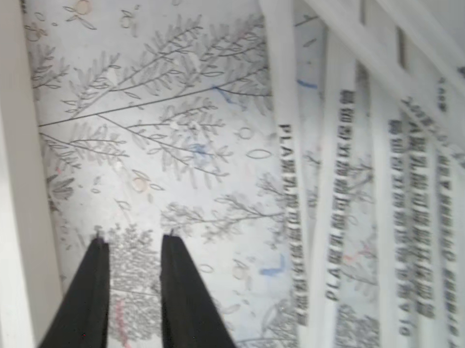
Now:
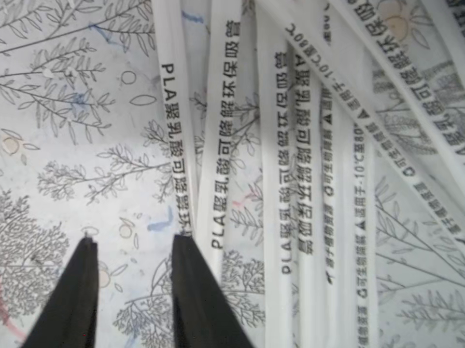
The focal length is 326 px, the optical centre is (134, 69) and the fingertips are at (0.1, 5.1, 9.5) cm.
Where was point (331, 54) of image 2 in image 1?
[448, 124]
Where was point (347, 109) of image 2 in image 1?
out of view
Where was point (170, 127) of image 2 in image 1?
[286, 181]
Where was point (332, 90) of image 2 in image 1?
[451, 159]
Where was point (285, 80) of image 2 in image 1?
[400, 146]
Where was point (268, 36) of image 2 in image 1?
[382, 104]
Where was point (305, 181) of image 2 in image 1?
[424, 244]
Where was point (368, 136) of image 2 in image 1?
out of view
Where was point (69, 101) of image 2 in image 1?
[191, 151]
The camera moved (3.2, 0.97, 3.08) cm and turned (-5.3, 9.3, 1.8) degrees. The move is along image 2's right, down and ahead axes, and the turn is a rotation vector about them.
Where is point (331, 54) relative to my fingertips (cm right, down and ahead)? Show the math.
In image 1: (448, 124)
Lens distortion: small
Corrected for the turn = (448, 124) rotated by (5.3, -9.3, -1.8) degrees = (358, 81)
Shift in x = 358 − 331 = 27 px
Pixels from centre = 358 − 134 = 224 px
Depth = (focal length × move right − pixels from centre × move ahead) ÷ shift = (326 × 3.2 − 224 × 3.08) ÷ 27 = (1043.2 − 689.92) ÷ 27 = 353.28 ÷ 27 = 13.1 cm
Right of the camera = (x − centre x) × depth ÷ focal length = (331 − 134) × 13.1 ÷ 326 = 7.9 cm
Down from the camera = (y − centre y) × depth ÷ focal length = (54 − 69) × 13.1 ÷ 326 = -0.6 cm
Offset = (right, down, depth) − fingertips = (7.9, -0.6, 13.1) − (0.1, 5.1, 9.5) = (7.8, -5.7, 3.6) cm
Is that point where the fingertips would close? no
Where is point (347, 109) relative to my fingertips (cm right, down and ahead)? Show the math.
In image 1: out of view, so can't triangulate
Depth ≈ 12.7 cm
Right of the camera ≈ 8.3 cm
Down from the camera ≈ 1.4 cm
Offset = (right, down, depth) − fingertips = (8.3, 1.4, 12.7) − (0.1, 5.1, 9.5) = (8.2, -3.7, 3.2) cm
Is that point where the fingertips would close? no
